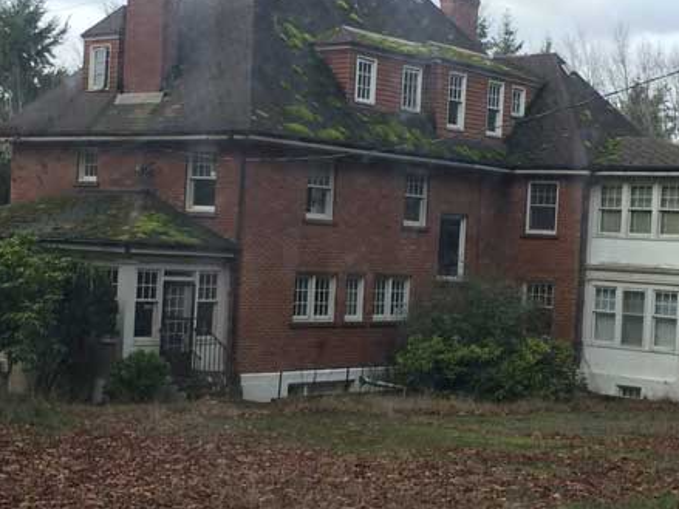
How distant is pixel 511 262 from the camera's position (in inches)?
1414

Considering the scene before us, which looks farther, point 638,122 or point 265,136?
point 638,122

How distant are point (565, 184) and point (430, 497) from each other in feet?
68.6

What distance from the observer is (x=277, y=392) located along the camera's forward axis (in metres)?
30.0

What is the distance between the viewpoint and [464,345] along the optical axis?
3107cm

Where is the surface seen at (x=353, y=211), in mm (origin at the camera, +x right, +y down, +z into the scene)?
(341, -1064, 31807)

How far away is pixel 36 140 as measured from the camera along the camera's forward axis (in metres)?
33.1

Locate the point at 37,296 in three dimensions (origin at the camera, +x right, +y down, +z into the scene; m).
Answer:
(-6.12, 0.85, 26.09)

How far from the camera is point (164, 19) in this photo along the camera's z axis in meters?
31.1

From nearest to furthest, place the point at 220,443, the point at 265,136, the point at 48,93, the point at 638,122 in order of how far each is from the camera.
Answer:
the point at 220,443 < the point at 265,136 < the point at 48,93 < the point at 638,122

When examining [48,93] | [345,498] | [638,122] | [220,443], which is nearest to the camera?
[345,498]

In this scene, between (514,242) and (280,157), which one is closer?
(280,157)

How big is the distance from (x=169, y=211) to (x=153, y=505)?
626 inches

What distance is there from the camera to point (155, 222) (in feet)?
94.0

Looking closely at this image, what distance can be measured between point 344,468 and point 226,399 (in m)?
10.4

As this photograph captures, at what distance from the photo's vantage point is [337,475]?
17204 millimetres

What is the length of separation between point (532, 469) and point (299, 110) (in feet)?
46.6

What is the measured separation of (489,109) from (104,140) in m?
10.9

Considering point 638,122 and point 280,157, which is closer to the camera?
point 280,157

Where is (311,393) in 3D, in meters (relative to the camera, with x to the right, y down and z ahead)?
(-0.67, 3.34, 30.99)

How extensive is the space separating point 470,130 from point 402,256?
4.35 m

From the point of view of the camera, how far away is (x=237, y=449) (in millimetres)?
19714

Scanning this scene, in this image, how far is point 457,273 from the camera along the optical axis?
115 feet
